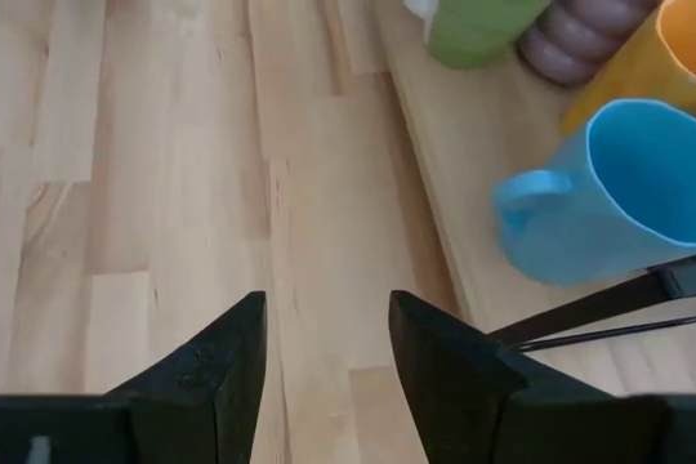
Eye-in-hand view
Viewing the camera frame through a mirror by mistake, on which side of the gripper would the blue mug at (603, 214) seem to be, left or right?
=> left
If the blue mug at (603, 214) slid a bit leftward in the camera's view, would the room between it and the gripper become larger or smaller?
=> smaller
